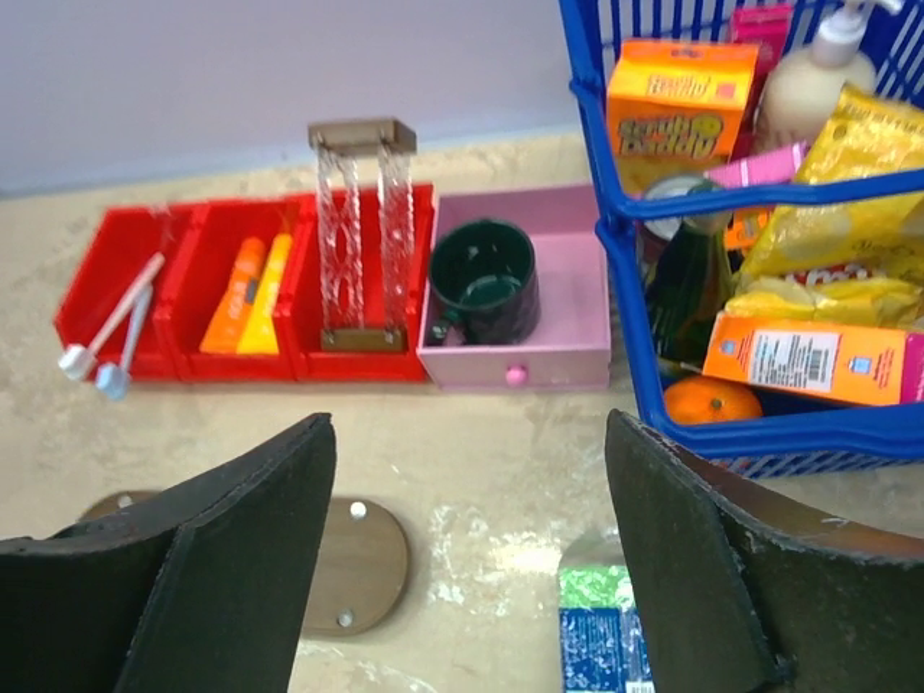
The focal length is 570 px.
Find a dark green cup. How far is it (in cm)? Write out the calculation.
Pixel: (482, 266)
Edges: (430, 282), (537, 282)
Span in pixels = 537 − 430 = 107 px
True span ≈ 9.0 cm
Distance = focal length × true span / span in pixels = 570 × 9.0 / 107 = 47.9 cm
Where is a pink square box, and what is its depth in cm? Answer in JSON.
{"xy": [566, 354], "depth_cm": 43.3}
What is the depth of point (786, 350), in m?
0.34
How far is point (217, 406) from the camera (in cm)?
55.2
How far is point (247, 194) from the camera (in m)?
0.68
